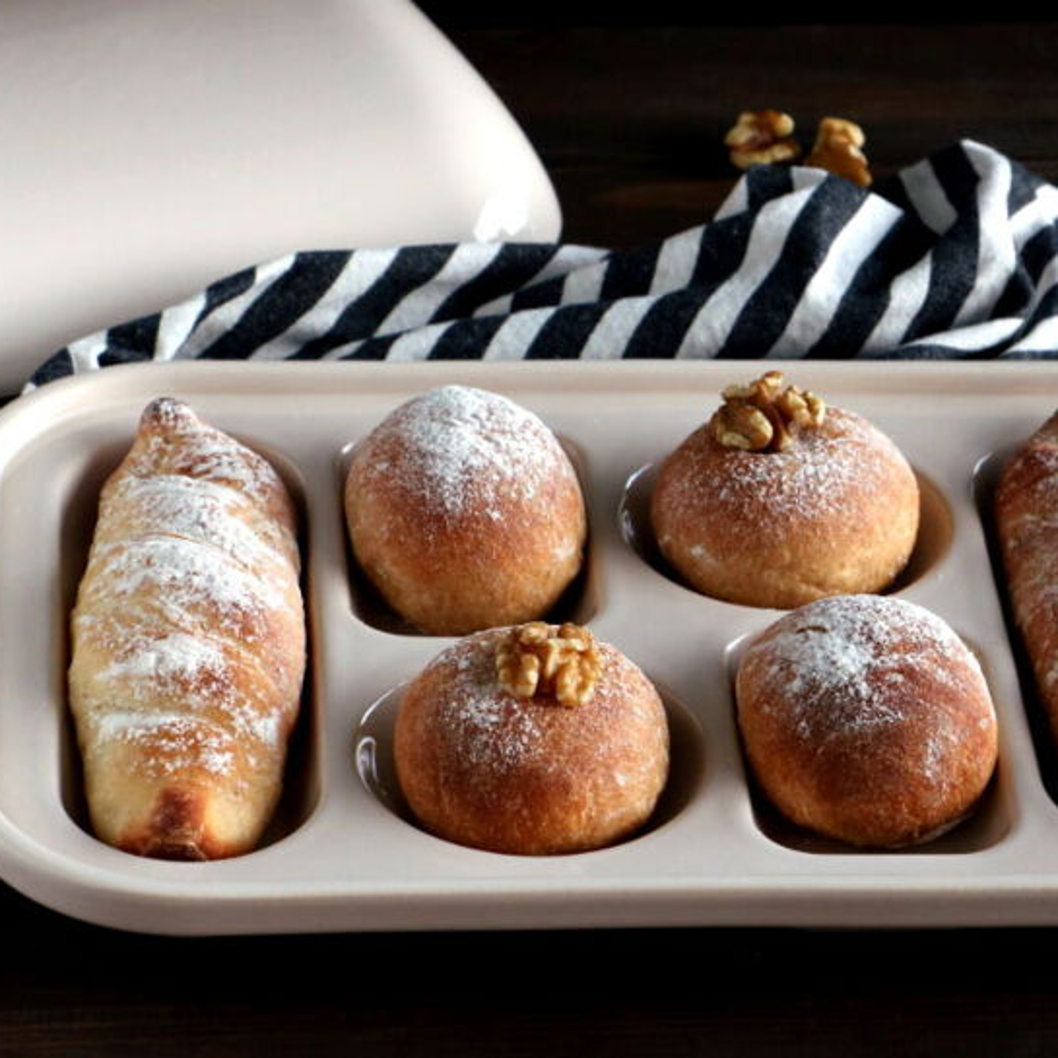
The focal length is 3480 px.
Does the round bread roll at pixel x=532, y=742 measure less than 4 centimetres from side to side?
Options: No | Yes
No
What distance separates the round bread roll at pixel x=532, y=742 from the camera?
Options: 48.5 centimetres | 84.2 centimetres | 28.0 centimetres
84.2 centimetres
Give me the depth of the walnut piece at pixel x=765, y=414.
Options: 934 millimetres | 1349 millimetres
934 millimetres
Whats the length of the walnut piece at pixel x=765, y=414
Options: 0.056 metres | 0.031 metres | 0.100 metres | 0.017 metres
0.031 metres
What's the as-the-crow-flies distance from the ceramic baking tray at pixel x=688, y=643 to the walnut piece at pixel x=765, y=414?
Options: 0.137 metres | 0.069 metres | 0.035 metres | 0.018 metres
0.069 metres
